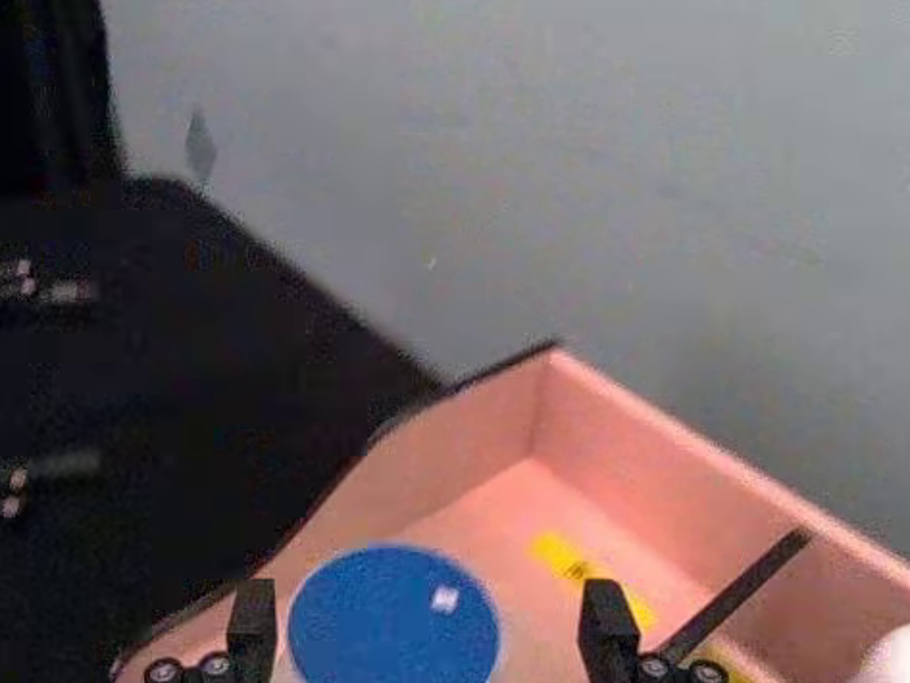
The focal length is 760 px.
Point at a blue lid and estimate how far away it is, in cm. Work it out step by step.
Position in the image: (391, 628)
Endpoints: (289, 634), (499, 634)
Apparent span = 499 - 289 = 210 px
True span ≈ 5.1 cm
Depth = focal length × true span / apparent span = 760 × 5.1 / 210 = 18.5 cm
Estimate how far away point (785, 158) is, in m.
0.279
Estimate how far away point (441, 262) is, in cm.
47.1
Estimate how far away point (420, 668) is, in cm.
17.5
